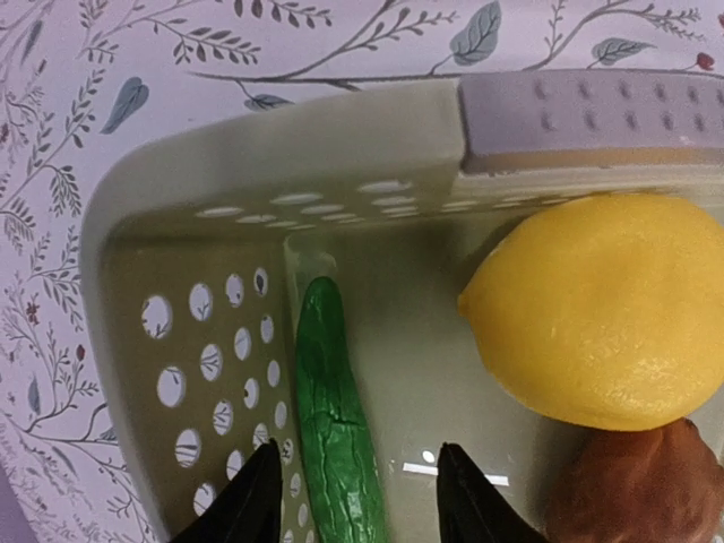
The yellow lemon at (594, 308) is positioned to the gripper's right.
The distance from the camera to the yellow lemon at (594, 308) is 7.1 centimeters.
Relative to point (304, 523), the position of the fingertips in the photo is higher.
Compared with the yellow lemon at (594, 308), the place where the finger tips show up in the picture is lower.
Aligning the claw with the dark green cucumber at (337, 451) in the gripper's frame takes 0.7 centimeters left and 2.2 centimeters down.
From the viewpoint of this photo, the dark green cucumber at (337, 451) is 12.1 centimeters away.
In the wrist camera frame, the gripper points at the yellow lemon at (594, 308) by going up.
